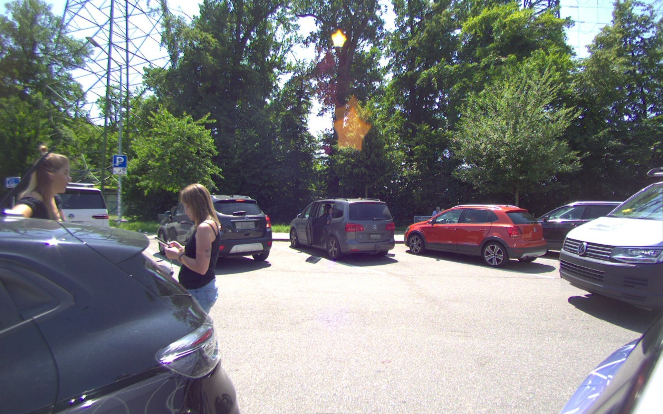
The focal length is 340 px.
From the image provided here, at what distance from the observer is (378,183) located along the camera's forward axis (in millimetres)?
19011

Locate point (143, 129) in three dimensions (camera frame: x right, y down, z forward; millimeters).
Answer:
(-15909, -6136, 29679)

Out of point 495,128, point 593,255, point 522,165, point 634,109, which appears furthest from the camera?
point 634,109

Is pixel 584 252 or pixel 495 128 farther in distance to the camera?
pixel 495 128

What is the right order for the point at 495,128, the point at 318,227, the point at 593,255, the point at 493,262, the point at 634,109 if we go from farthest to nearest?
the point at 634,109
the point at 495,128
the point at 318,227
the point at 493,262
the point at 593,255

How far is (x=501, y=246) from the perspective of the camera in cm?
813

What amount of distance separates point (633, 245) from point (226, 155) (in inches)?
999

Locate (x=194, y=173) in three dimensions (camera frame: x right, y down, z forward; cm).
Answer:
(-683, -146, 1766)

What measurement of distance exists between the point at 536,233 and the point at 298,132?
2142 cm

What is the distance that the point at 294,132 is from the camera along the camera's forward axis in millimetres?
26834

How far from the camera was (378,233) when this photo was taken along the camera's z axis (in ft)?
29.7

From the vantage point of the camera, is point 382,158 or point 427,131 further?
point 427,131

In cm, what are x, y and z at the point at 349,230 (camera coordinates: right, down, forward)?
(57, 67, 872)

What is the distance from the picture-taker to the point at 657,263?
164 inches

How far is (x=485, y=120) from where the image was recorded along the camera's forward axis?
71.1 feet

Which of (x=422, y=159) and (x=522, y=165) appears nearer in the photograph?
(x=522, y=165)

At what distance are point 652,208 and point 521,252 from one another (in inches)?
125

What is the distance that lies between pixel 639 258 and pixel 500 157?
49.6 ft

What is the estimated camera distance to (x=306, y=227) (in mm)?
9284

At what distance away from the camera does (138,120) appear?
90.5ft

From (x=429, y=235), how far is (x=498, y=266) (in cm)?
217

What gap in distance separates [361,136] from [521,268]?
35.9 ft

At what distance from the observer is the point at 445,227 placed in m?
9.48
